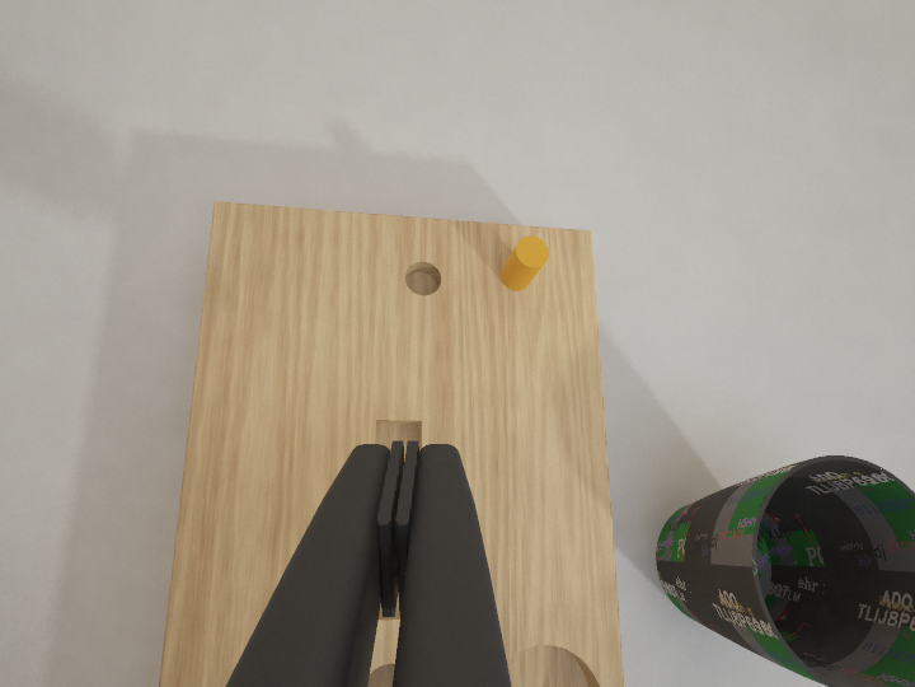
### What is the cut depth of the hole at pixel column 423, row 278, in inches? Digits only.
0.3

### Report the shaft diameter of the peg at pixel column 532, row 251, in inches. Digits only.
0.4

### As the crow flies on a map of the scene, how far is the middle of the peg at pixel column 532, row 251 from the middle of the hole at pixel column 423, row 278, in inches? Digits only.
1.1

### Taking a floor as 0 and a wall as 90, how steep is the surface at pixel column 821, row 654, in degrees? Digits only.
83

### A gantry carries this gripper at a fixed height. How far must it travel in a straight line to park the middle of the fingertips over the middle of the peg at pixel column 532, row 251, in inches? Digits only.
2.8

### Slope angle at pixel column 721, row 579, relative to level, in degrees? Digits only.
84

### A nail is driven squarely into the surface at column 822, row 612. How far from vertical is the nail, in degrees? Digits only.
82

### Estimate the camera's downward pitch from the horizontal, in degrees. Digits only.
70

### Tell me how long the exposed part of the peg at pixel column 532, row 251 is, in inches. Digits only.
0.7

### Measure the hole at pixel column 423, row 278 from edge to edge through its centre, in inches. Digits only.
0.4

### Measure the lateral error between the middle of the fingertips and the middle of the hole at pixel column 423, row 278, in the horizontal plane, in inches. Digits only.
2.4

